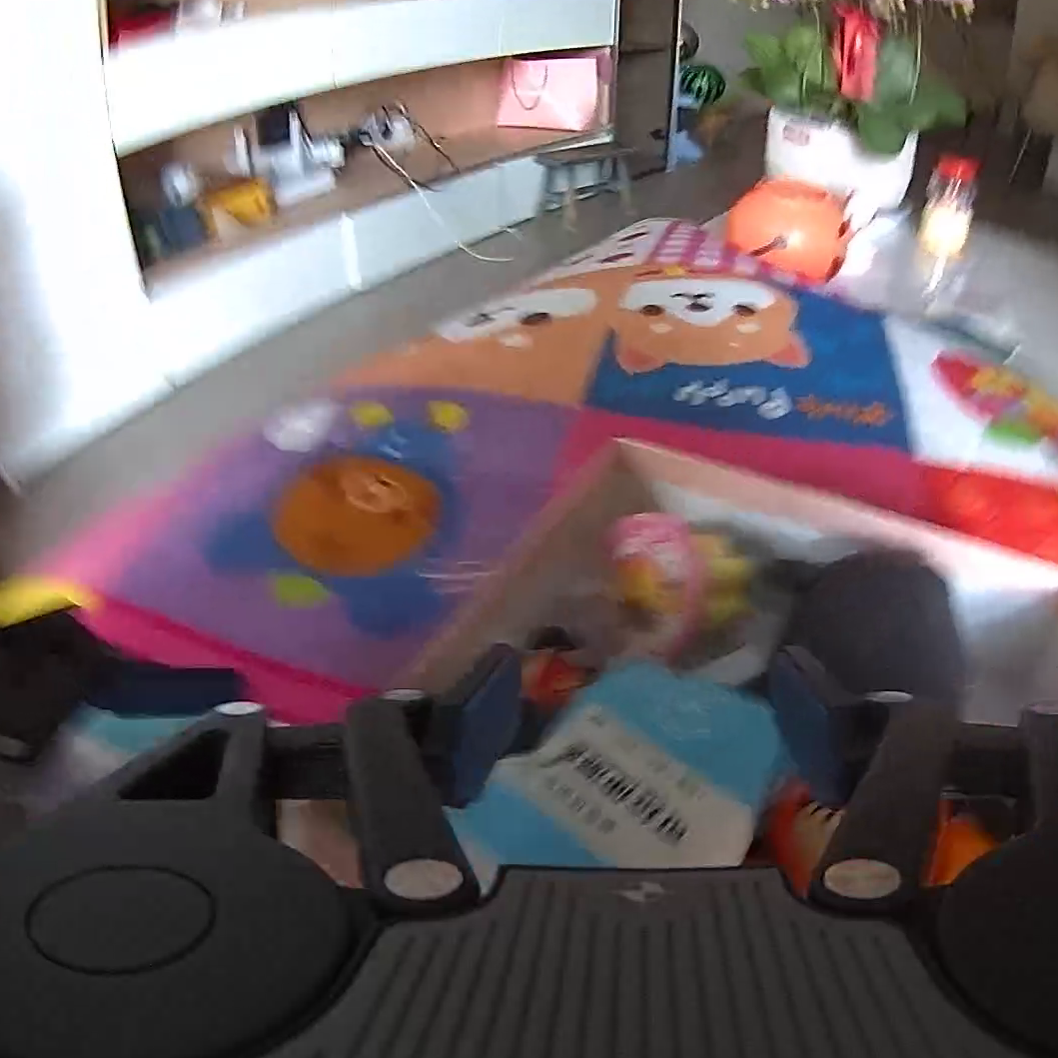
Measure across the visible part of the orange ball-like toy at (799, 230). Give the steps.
Physical size ~ 14.6 cm
Opposite edges: (734, 202), (846, 251)
Apparent size = sqrt((846 - 734)**2 + (251 - 202)**2) = 122 px
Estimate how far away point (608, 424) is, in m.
0.42
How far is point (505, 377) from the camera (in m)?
0.45
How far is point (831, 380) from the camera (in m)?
0.46
